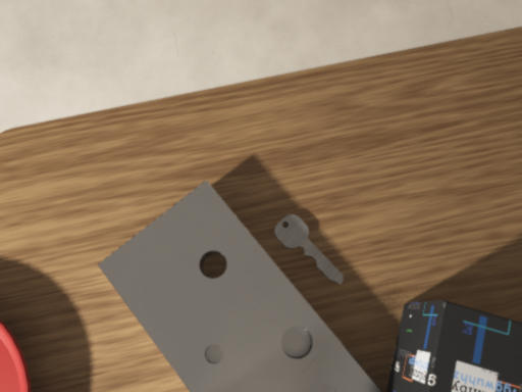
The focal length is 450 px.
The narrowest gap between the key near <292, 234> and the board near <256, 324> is 1.2 cm.
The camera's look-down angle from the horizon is 75°.
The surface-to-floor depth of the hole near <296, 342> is 1.3 cm.
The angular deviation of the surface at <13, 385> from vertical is 90°.
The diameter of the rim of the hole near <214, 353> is 1.0 cm.
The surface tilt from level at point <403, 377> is 90°.
